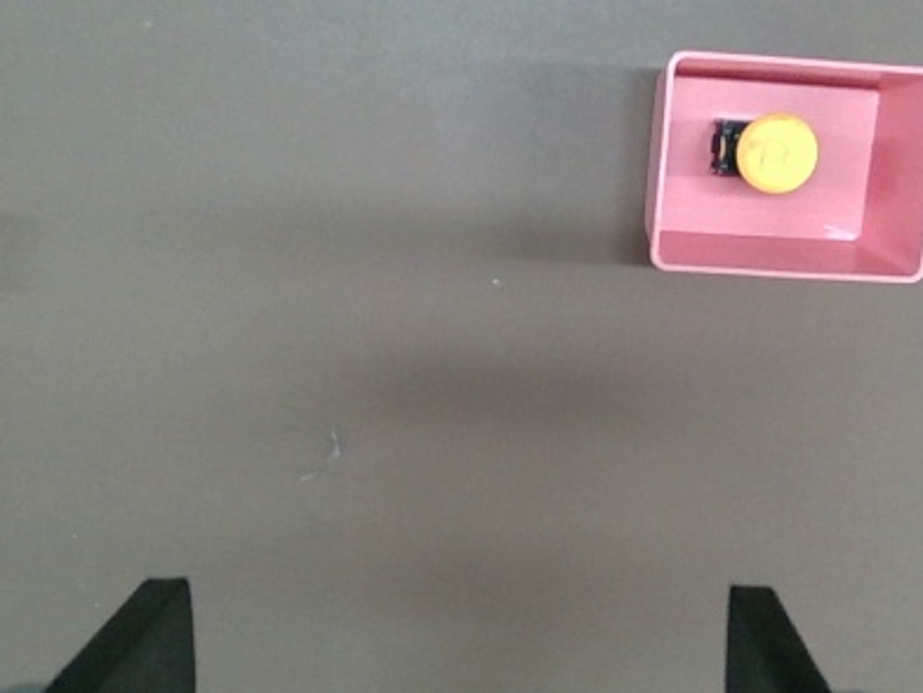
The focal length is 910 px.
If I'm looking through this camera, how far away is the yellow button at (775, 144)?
436 mm
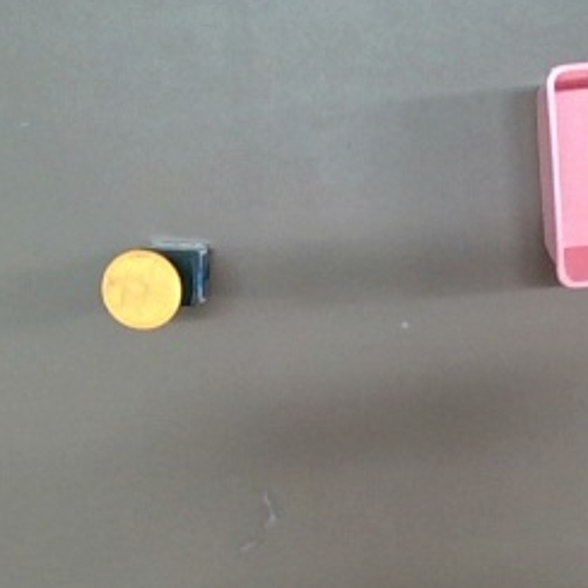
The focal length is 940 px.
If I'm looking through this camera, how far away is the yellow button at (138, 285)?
449 mm
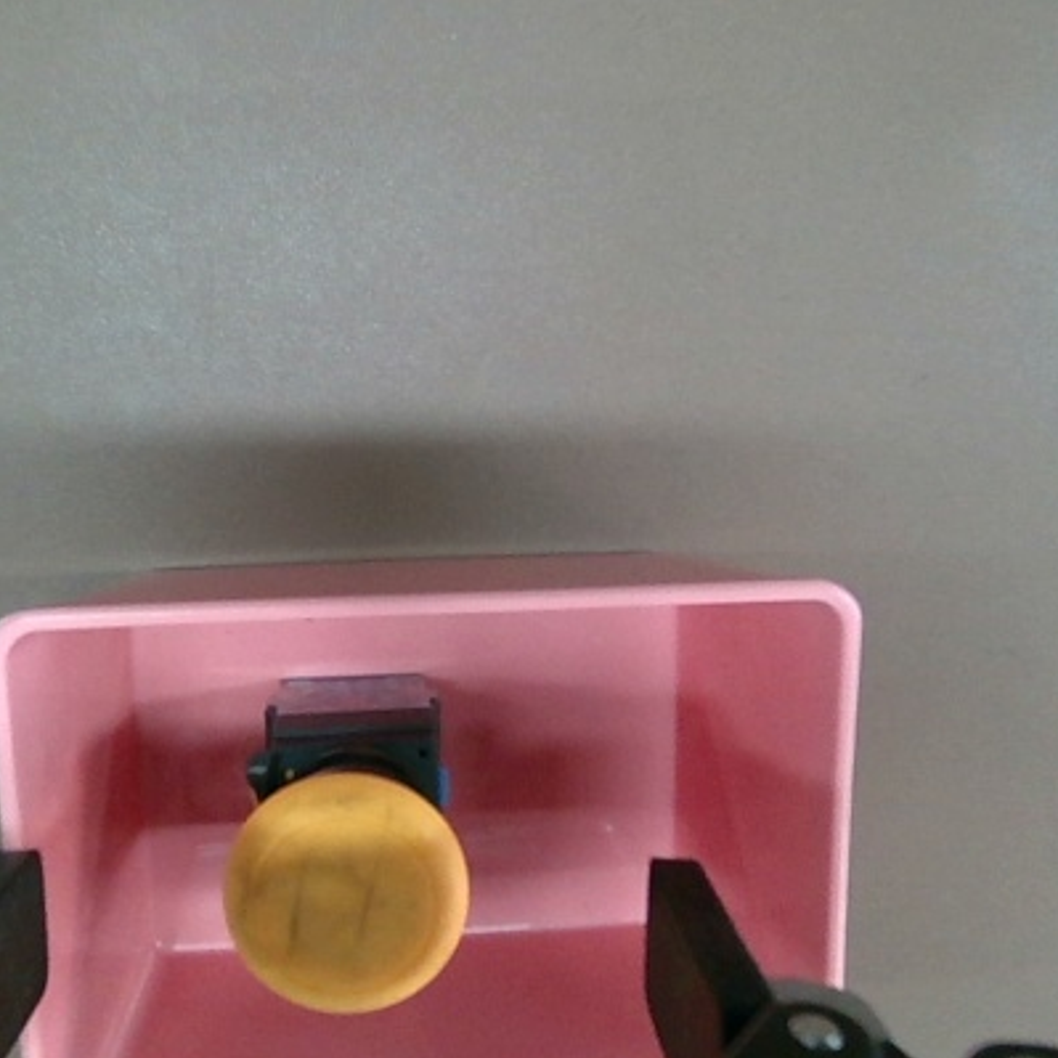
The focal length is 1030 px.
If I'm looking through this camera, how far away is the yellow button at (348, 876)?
155 mm
